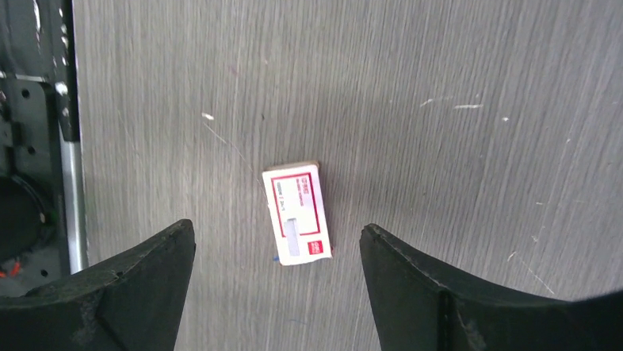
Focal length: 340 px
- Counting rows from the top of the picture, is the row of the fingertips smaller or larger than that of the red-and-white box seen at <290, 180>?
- The row number is larger for the fingertips.
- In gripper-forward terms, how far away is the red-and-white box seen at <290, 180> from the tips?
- About 6.6 centimeters along the axis.
